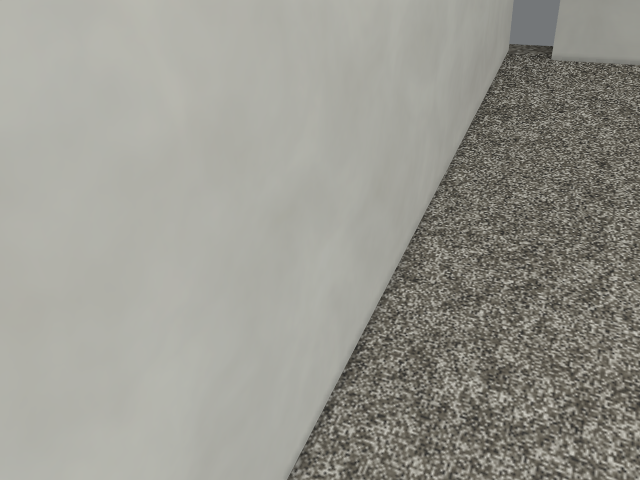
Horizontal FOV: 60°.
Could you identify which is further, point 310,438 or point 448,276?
point 448,276

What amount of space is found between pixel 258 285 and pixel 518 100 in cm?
218.5

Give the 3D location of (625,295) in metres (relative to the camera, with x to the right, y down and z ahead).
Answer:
(0.948, 0.172, 1.716)

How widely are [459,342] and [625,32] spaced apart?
216.0 centimetres

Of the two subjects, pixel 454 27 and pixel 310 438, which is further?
pixel 454 27

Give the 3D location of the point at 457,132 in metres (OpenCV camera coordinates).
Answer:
(0.600, -0.469, 2.412)

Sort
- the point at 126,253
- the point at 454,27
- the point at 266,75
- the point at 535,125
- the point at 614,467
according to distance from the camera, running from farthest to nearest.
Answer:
the point at 535,125 → the point at 454,27 → the point at 614,467 → the point at 266,75 → the point at 126,253

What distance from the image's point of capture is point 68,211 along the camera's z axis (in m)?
0.623

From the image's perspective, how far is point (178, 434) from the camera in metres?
0.909

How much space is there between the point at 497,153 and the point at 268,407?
1.677 metres

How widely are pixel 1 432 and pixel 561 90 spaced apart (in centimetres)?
286.5

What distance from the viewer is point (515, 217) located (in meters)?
2.067

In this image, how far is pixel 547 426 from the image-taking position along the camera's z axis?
1.413 m

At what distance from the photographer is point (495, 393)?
1.503 meters

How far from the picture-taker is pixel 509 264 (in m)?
1.879

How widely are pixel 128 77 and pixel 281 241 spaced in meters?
0.509

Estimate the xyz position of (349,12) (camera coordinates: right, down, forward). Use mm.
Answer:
(63, -489, 1188)

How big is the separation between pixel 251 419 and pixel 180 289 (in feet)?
1.404

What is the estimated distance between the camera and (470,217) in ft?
6.883

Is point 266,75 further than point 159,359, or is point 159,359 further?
point 266,75

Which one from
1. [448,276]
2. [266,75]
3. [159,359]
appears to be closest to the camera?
[159,359]

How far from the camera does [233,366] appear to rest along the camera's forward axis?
1030 millimetres

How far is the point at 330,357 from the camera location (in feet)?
4.919
